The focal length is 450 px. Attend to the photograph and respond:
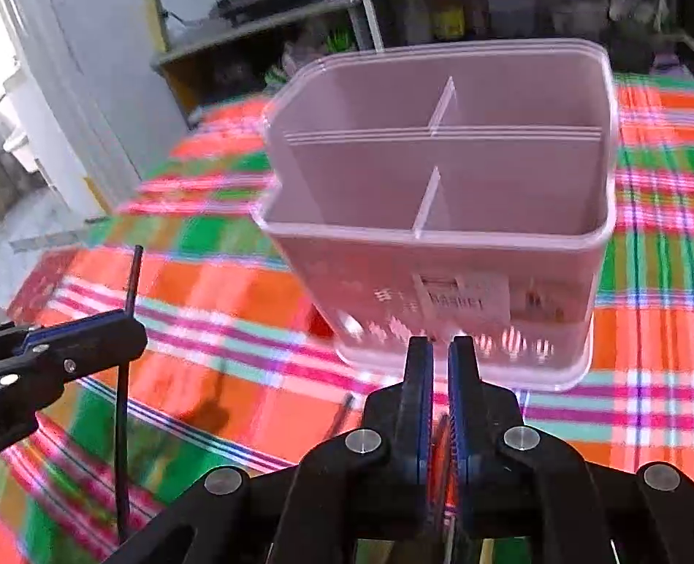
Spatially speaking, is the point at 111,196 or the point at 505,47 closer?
the point at 505,47

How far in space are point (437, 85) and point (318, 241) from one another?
0.329 feet

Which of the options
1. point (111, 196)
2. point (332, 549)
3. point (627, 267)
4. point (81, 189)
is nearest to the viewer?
point (332, 549)

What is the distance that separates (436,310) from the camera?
0.645ft

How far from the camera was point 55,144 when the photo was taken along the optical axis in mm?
1492

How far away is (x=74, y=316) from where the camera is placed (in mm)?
392

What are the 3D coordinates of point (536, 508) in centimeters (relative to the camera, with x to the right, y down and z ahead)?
(2.9, 3.9, 6.3)

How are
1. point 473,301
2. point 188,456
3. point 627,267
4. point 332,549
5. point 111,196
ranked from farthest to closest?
1. point 111,196
2. point 188,456
3. point 627,267
4. point 473,301
5. point 332,549

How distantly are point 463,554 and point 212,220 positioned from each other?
0.341 metres

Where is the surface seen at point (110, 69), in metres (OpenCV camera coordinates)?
(-0.769, -0.618, 1.145)

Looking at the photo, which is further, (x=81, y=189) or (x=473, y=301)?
(x=81, y=189)

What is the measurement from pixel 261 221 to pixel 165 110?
1.452m

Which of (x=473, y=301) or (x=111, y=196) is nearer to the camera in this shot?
(x=473, y=301)

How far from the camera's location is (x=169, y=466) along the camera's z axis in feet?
0.841

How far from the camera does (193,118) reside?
1485 millimetres

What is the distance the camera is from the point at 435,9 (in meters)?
1.282

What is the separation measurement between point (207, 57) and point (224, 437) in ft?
5.025

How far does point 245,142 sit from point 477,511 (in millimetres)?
511

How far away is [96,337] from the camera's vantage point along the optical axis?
0.164m

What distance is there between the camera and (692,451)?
157 mm

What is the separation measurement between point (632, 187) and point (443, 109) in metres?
0.171

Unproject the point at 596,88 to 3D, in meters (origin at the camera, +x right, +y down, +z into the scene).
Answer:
(0.101, -0.080, 0.152)

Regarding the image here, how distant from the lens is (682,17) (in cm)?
100.6
